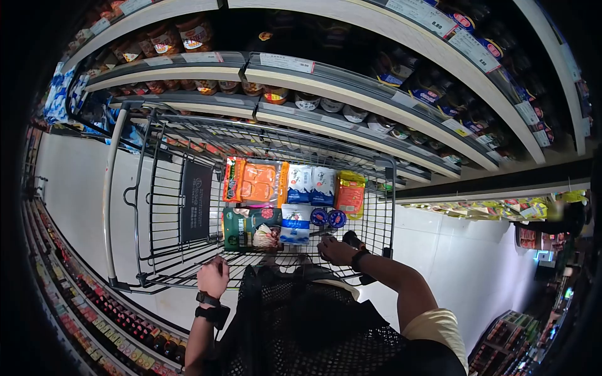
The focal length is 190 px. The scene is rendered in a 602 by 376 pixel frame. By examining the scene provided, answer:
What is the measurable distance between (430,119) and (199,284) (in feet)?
2.242

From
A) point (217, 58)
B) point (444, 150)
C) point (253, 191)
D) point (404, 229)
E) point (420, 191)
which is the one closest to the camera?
point (217, 58)

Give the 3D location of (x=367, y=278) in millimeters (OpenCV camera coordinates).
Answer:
(153, 241, 492)

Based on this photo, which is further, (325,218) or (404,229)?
(404,229)

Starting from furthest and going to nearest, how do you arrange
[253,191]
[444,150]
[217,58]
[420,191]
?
[420,191] → [253,191] → [444,150] → [217,58]

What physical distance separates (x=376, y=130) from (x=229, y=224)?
63.5 centimetres

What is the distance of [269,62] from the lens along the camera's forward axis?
30.5 centimetres

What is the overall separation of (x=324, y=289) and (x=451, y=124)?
50.6cm

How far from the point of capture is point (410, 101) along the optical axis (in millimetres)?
347

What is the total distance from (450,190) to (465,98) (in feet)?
1.737

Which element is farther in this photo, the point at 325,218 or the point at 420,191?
the point at 420,191

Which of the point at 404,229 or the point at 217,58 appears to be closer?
the point at 217,58

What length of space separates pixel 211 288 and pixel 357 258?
0.378 m

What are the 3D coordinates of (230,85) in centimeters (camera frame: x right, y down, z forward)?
(-23.5, -30.5, 45.0)

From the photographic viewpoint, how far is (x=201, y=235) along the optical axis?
57.6cm

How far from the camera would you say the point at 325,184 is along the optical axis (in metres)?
0.785

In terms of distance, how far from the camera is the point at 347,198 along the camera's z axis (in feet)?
2.459

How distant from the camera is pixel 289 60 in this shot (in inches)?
11.70

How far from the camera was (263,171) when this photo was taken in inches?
30.10

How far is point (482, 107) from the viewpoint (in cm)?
26.9

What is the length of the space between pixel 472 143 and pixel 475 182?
0.870ft

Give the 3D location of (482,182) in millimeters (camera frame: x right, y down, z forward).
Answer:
(647, -38, 527)

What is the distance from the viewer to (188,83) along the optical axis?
436 mm
